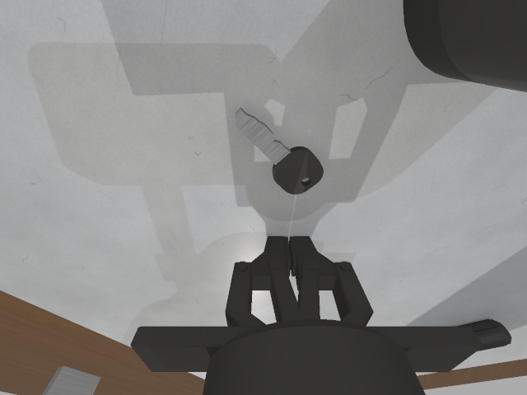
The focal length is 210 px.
Operator: left/right distance from the fingertips to the key
In cm, please.
Robot: left 0.6cm
Operator: side-to-side offset of the surface at 517,348 from fingertips
1) right 24.1cm
2) left 24.1cm
Robot: 1
Operator: hmm, the surface at 496,355... left of my hand or right?
1) left
2) right
Robot: 2
Operator: How far is the surface at 496,355 beyond where the jaws currently end, along the gripper axis?
1) 1.1cm
2) 10.6cm
3) 2.3cm
4) 5.0cm
Robot: 1
Operator: How far left or right of the fingertips is the surface at 460,307?
1) right 13.7cm
2) left 13.7cm
Robot: 1
Operator: How far ahead of your fingertips is the surface at 517,348, counting only the way the gripper faces? In cm, please.
Robot: 1.1cm
